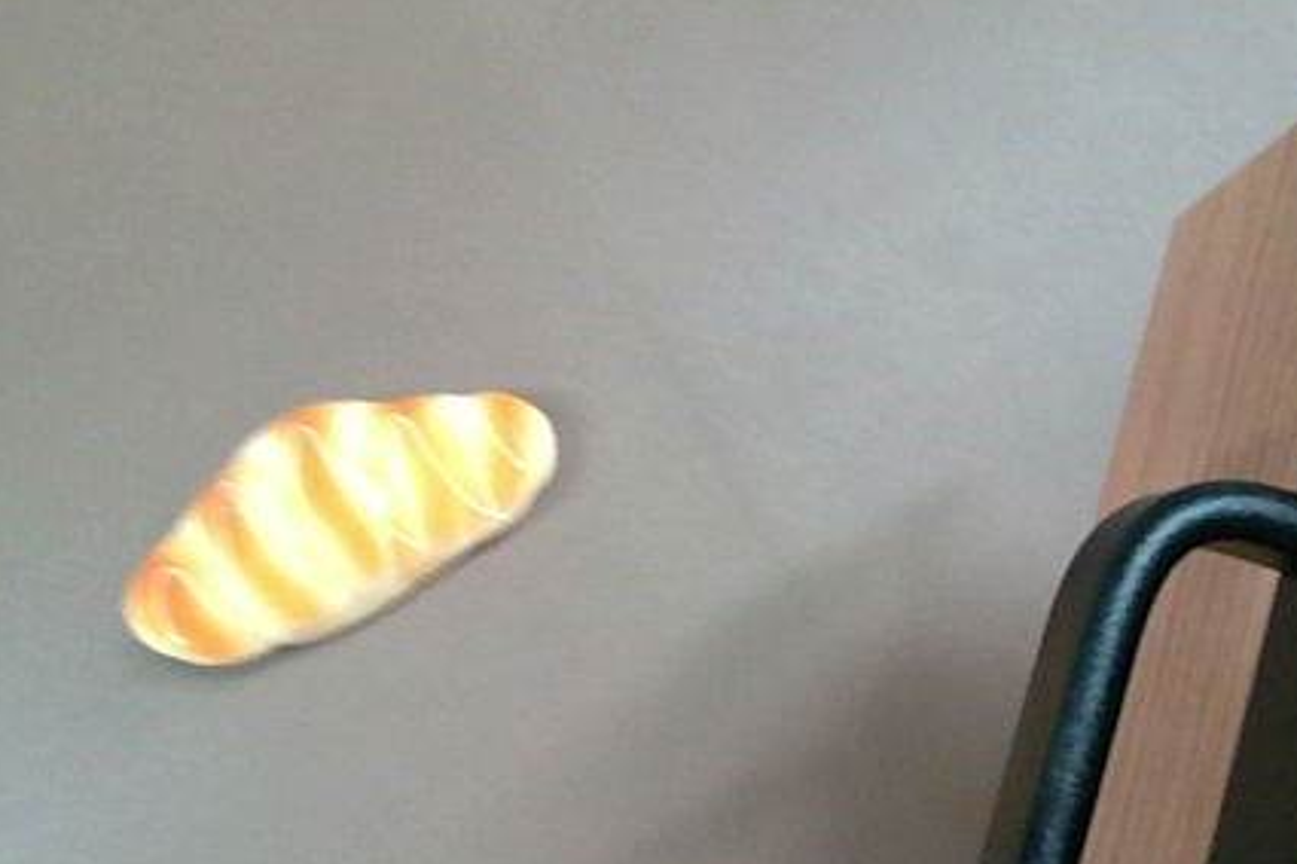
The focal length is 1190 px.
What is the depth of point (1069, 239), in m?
0.41
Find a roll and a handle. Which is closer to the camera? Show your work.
Roll: pixel (343, 523), depth ≈ 34.4 cm
Handle: pixel (1051, 776), depth ≈ 12.4 cm
Compare the depths: 12.4 < 34.4
Closer to the camera: handle
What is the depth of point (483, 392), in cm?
38.2
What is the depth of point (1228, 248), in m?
0.21
